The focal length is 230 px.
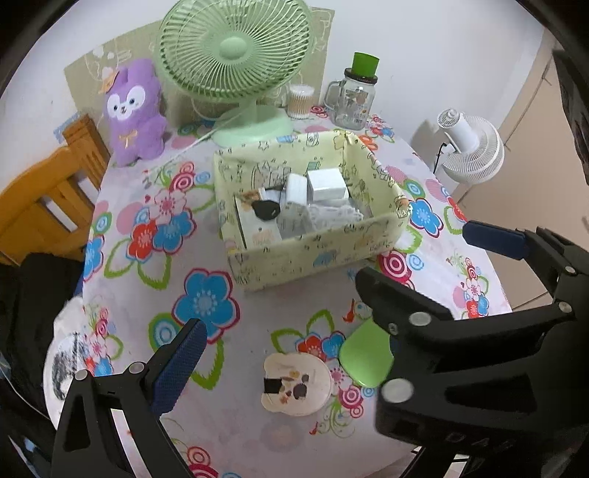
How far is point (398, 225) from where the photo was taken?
8.87 inches

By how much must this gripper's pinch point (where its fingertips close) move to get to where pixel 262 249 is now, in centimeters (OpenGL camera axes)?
(-2.8, 4.0, -5.3)

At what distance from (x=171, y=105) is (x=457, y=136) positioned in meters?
0.813

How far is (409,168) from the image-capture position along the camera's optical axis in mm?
408

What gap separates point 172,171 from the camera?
0.348 metres

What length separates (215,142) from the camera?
0.389 m

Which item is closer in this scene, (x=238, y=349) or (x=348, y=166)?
(x=238, y=349)

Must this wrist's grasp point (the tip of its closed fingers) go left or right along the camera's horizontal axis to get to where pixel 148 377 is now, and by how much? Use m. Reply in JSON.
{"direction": "left", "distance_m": 0.054}

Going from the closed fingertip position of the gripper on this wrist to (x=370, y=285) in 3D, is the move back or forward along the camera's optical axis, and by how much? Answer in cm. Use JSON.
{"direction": "back", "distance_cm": 3.3}

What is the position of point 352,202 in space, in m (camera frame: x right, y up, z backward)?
(0.080, 0.078, -0.312)

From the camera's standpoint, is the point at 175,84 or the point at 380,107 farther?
the point at 380,107

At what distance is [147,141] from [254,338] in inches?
16.08

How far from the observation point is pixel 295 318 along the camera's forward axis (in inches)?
10.08

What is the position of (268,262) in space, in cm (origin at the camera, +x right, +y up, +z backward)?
(-2.5, -0.5, -20.2)

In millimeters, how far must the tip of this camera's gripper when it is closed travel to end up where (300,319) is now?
132

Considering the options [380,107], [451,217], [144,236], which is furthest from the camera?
[380,107]

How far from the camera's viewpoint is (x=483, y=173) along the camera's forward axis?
51.7cm

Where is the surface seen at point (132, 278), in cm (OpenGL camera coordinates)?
(-22.9, -3.1, -25.4)

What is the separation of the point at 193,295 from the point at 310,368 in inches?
6.41

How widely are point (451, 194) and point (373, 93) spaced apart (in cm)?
114.8

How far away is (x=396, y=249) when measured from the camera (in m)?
0.310

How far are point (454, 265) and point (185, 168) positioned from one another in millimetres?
499

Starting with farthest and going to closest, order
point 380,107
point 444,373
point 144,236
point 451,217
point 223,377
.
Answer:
point 380,107 → point 451,217 → point 144,236 → point 223,377 → point 444,373

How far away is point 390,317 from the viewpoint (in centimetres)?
7.8

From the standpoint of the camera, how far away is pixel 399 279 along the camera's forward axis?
0.291 meters

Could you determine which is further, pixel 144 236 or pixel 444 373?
pixel 144 236

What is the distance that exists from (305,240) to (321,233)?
15 mm
